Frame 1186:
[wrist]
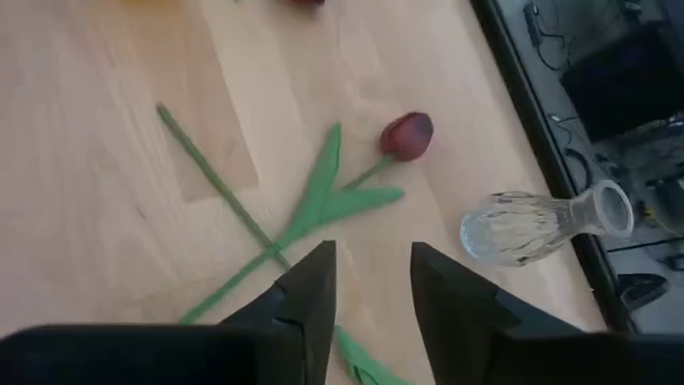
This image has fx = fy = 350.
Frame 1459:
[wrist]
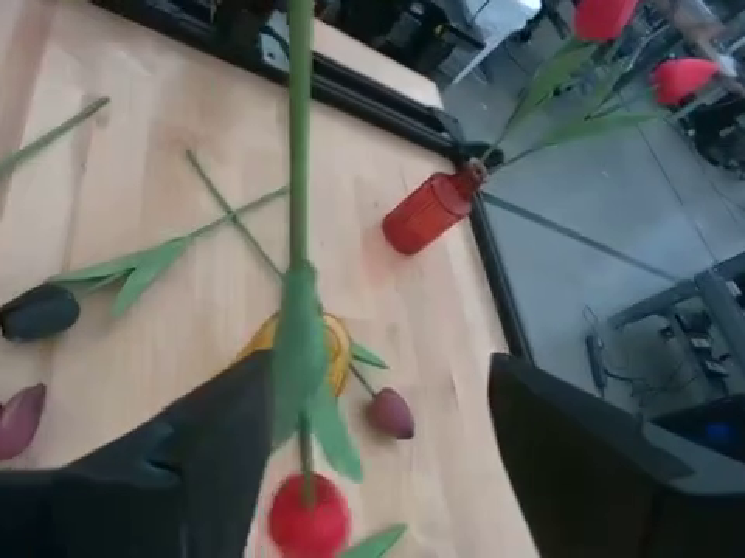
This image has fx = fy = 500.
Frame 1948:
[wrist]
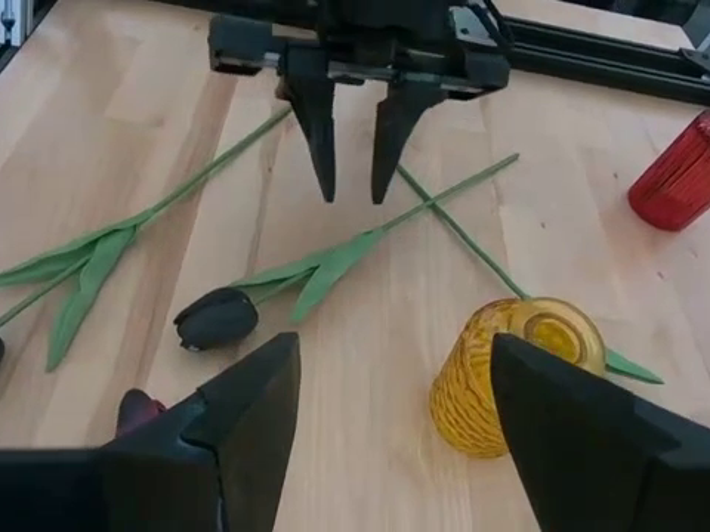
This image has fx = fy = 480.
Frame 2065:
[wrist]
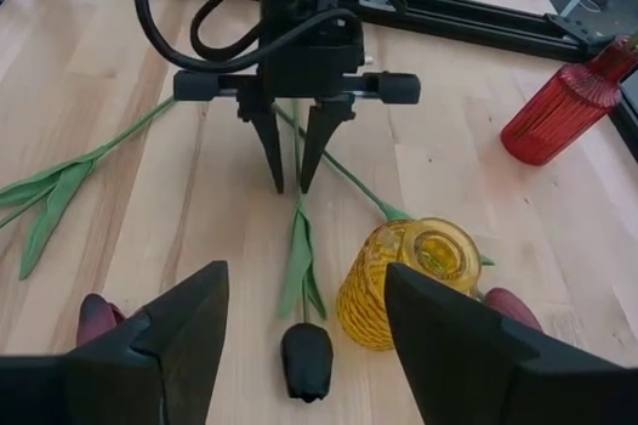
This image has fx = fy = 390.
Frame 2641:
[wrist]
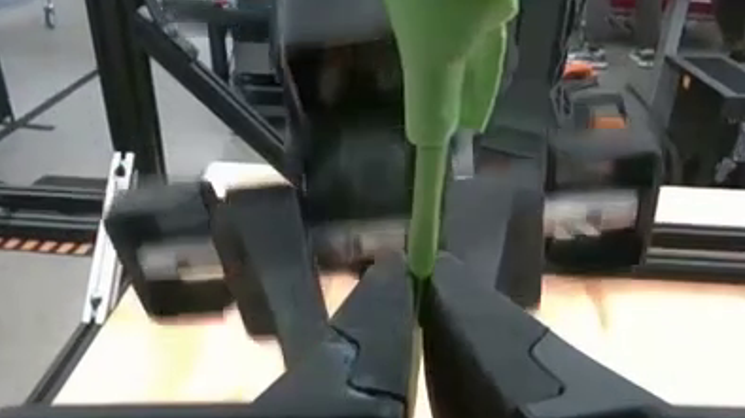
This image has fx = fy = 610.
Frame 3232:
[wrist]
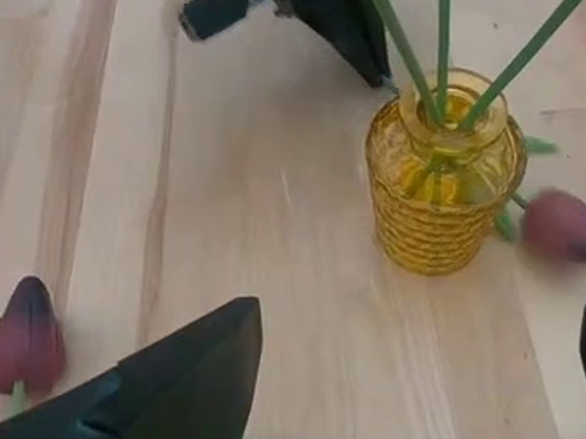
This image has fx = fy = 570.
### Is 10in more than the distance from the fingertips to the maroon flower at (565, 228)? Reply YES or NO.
YES.

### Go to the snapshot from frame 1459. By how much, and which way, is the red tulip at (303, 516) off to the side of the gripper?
Left: 1.0in.

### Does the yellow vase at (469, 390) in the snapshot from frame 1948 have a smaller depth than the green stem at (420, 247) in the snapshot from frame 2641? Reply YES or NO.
NO.

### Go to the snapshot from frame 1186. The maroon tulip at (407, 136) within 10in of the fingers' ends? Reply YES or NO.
YES.

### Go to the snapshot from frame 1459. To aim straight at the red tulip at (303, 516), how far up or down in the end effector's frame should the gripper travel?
Down: 4.1in.

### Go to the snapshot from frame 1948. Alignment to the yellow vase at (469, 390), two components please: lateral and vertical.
Right: 1.8in, then down: 3.2in.

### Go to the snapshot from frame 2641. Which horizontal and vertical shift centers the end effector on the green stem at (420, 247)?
Left: 0.0in, then up: 0.4in.

